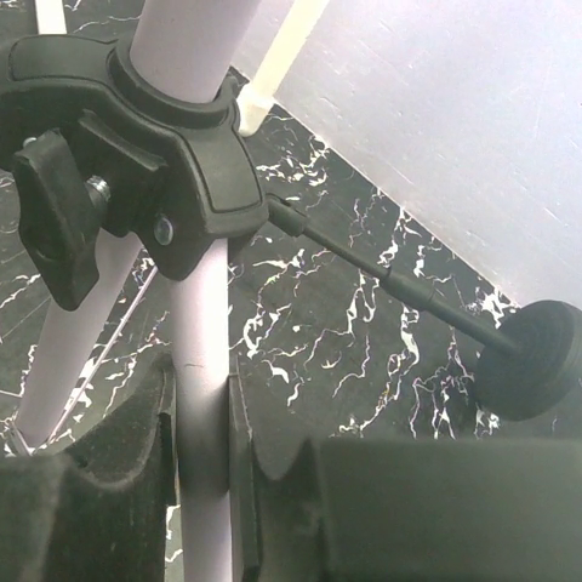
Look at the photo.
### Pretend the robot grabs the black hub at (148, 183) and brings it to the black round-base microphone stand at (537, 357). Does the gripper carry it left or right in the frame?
right

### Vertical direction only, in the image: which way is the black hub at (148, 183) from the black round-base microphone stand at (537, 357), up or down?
up

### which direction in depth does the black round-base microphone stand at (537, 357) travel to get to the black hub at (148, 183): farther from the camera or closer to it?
closer

